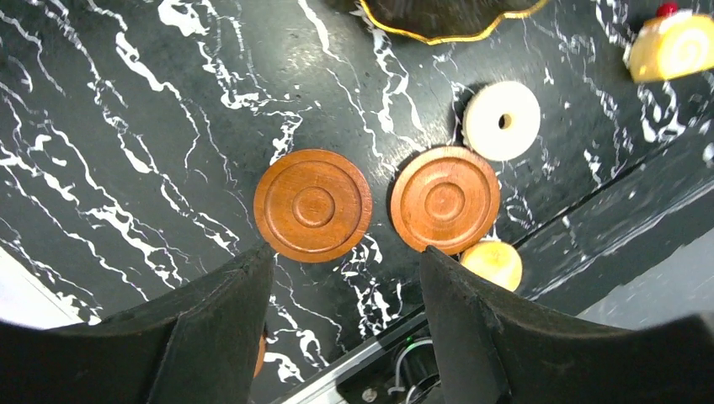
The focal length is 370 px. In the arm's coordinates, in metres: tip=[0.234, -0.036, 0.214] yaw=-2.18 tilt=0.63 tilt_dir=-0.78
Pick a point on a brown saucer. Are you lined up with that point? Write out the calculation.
Brown saucer: at (313, 197)
Spot straight below the gripper: (320, 170)
Error right in the image ≈ -0.007 m
Error up in the image ≈ -0.025 m
Image right, in the arm's axes = (cos(yaw), sin(yaw)) = (cos(-2.18), sin(-2.18)) = (-0.572, -0.820)
Image up, in the arm's axes = (-sin(yaw), cos(yaw)) = (0.820, -0.572)
Move = error right × image right + error up × image up = -0.007 × (-0.572, -0.820) + (-0.025) × (0.820, -0.572) = (-0.016, 0.020) m
Goal = tip + move = (0.234, -0.036) + (-0.016, 0.020) = (0.218, -0.016) m
Distance to move = √((-0.016)² + 0.020²) = 0.026 m
Lined up (within 0.02 m)? 0.026 ≥ 0.02, so no
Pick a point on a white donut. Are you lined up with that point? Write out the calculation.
White donut: at (502, 115)
Spot straight below the gripper: (320, 170)
Error right in the image ≈ 0.168 m
Error up in the image ≈ 0.050 m
Image right, in the arm's axes = (cos(yaw), sin(yaw)) = (cos(-2.18), sin(-2.18)) = (-0.572, -0.820)
Image up, in the arm's axes = (-sin(yaw), cos(yaw)) = (0.820, -0.572)
Move = error right × image right + error up × image up = 0.168 × (-0.572, -0.820) + 0.050 × (0.820, -0.572) = (-0.055, -0.166) m
Goal = tip + move = (0.234, -0.036) + (-0.055, -0.166) = (0.179, -0.202) m
Distance to move = √((-0.055)² + (-0.166)²) = 0.175 m
Lined up (within 0.02 m)? 0.175 ≥ 0.02, so no
